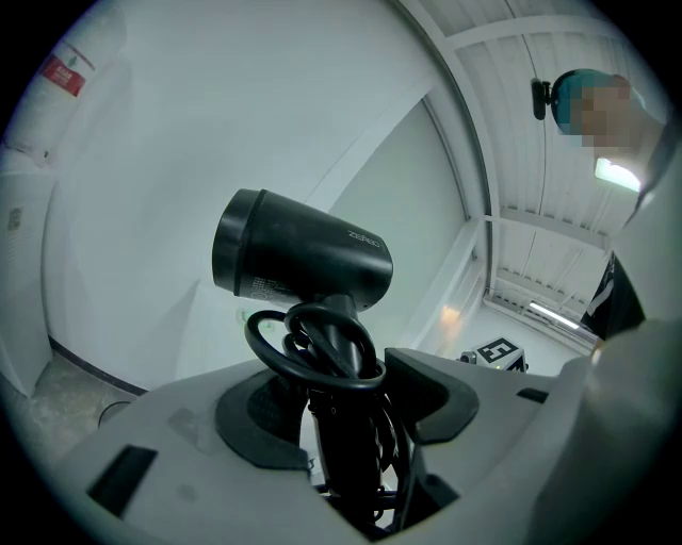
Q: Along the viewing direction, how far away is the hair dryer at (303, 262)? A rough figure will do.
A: 0.10 m, roughly.
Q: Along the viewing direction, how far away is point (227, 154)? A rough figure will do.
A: 0.35 m, roughly.
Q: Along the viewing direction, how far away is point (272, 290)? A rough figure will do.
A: 0.10 m, roughly.
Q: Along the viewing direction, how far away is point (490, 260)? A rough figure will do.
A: 2.56 m, roughly.
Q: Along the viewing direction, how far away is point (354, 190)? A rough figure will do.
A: 0.79 m, roughly.
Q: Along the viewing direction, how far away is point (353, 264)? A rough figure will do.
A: 0.11 m, roughly.
